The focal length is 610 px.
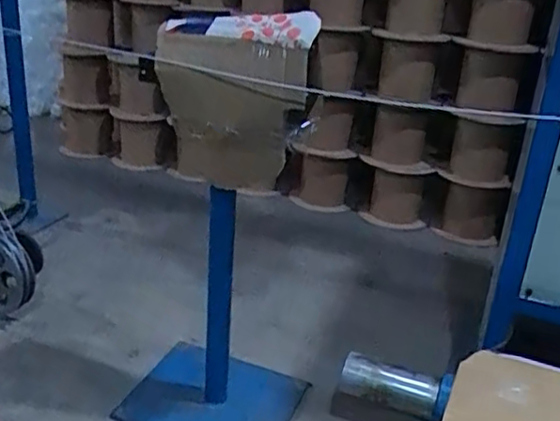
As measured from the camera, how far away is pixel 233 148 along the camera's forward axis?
1327 mm

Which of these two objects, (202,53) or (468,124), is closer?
(202,53)

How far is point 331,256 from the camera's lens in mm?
2844

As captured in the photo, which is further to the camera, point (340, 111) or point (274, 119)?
point (340, 111)

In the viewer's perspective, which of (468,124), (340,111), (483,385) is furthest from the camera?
(340,111)

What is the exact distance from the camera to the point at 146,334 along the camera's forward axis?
6.647 ft

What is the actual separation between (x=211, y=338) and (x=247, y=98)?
0.698m

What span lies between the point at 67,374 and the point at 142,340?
0.815 ft

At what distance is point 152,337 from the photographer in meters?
2.004

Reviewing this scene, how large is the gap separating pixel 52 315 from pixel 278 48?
1.384m

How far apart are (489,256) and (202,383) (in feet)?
5.095

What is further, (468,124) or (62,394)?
(468,124)

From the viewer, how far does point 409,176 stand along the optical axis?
2.907 m

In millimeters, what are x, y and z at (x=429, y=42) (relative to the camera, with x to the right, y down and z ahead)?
(615, -689, 2512)

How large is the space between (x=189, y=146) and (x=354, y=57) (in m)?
1.245

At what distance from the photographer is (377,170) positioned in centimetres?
291.5

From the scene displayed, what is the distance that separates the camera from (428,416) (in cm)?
145.9

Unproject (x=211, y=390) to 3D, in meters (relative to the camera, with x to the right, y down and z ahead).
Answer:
(-0.194, 0.512, 1.739)

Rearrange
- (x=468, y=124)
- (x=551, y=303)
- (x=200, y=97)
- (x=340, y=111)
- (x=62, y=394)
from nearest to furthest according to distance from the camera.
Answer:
(x=200, y=97) → (x=551, y=303) → (x=62, y=394) → (x=468, y=124) → (x=340, y=111)

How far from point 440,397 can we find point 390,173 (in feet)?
5.231

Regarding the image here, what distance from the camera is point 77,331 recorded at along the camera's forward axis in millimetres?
2061

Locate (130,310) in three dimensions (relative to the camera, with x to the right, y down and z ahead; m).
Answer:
(-0.531, 0.354, 2.158)

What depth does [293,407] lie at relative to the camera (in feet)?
5.798
